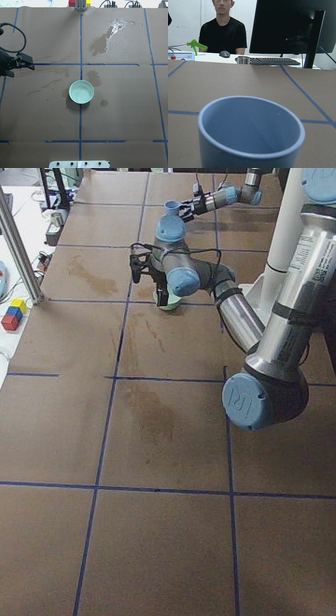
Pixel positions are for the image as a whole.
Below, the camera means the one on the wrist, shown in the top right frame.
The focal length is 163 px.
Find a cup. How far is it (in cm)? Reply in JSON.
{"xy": [250, 137], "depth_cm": 16.8}
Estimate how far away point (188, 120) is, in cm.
29.7
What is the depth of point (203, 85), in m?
0.456
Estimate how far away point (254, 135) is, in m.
0.166
